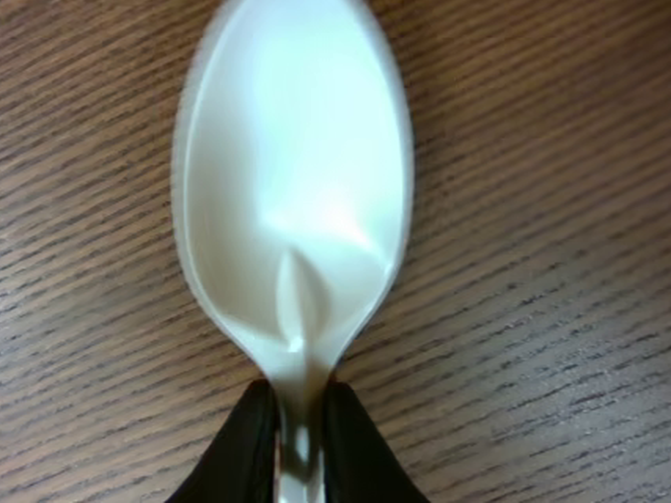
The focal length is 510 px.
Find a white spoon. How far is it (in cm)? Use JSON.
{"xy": [291, 172], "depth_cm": 8.5}
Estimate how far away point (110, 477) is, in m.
0.099
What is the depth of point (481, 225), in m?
0.093
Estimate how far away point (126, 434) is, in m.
0.098
